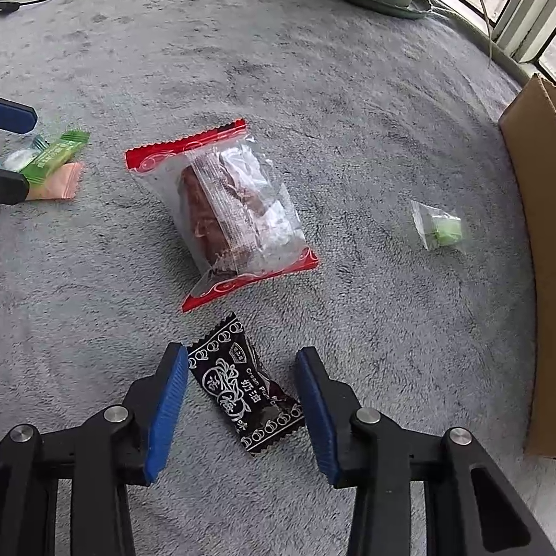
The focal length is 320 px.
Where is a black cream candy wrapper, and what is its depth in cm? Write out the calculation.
Pixel: (244, 392)
Edge pixels: (216, 404), (264, 370)
Size in pixels = √((264 - 216)² + (404 - 370)²) = 59 px
Physical size ≈ 2.3 cm
Depth = focal length × physical size / size in pixels = 320 × 2.3 / 59 = 12.5 cm
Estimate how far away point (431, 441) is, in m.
0.068
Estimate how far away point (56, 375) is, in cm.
11.9
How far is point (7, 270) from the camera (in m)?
0.133
